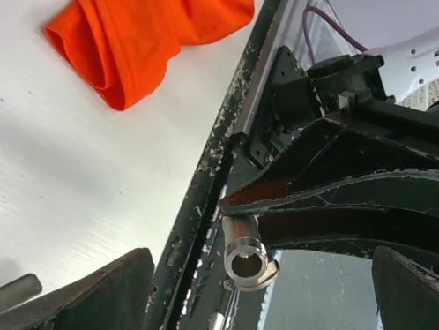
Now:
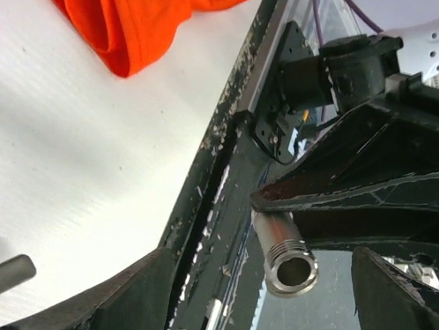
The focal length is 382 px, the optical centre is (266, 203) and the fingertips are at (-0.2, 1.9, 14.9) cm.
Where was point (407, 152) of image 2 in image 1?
[355, 159]
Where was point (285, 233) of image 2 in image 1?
[244, 233]
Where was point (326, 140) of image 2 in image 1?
[287, 152]
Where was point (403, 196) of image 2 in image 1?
[344, 197]
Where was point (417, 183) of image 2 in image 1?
[354, 184]
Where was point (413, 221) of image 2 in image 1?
[362, 220]
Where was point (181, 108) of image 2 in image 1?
[176, 135]
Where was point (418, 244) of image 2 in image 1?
[365, 241]
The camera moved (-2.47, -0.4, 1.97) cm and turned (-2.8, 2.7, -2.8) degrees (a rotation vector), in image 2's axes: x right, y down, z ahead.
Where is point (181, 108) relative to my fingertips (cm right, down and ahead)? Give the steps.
In image 1: (176, 135)
Lens distortion: small
Corrected for the turn = (176, 135) rotated by (2.8, -2.7, 2.8) degrees = (160, 110)
Parallax in x = 160 − 181 = -21 px
Pixels from centre = 160 − 266 = -106 px
Depth = (focal length × move right − pixels from centre × move ahead) ÷ parallax = (382 × (-2.47) − (-106) × 1.97) ÷ (-21) = (-943.54 − (-208.82)) ÷ (-21) = -734.72 ÷ (-21) = 35.0 cm
Right of the camera = (x − centre x) × depth ÷ focal length = (181 − 266) × 35.0 ÷ 382 = -7.8 cm
Down from the camera = (y − centre y) × depth ÷ focal length = (108 − 203) × 35.0 ÷ 382 = -8.7 cm
Offset = (right, down, depth) − fingertips = (-7.8, -8.7, 35.0) − (-0.2, 1.9, 14.9) = (-7.6, -10.6, 20.1) cm
Would closing now pinch that exact spot? no
